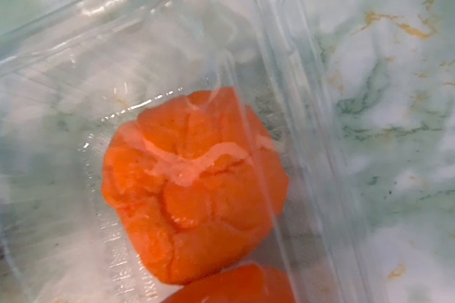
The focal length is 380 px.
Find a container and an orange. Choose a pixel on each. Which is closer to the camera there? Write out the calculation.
Container: at (37, 279), depth ≈ 18.6 cm
Orange: at (194, 176), depth ≈ 12.5 cm
Depths: 12.5 < 18.6
Closer: orange
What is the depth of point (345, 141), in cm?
15.8
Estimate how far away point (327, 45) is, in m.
0.162
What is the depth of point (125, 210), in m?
0.130
